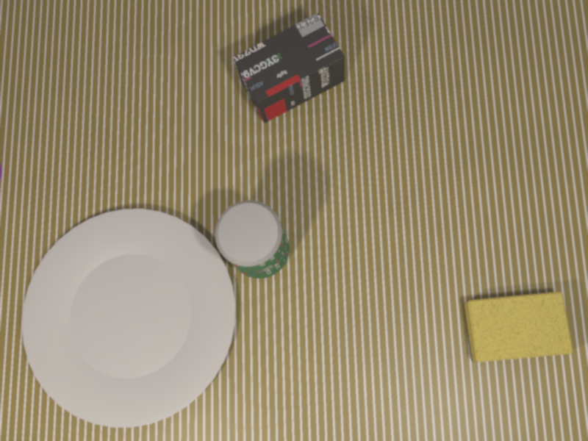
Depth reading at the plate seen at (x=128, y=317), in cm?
~81.7 cm
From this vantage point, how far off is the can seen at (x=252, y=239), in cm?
~71.8 cm
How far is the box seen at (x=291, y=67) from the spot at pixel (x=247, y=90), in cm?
~7.7 cm
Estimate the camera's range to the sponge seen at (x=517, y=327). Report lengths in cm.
~75.0 cm
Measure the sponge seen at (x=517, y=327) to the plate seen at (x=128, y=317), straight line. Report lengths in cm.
~46.3 cm
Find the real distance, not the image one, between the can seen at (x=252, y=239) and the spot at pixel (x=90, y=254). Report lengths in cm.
~24.2 cm
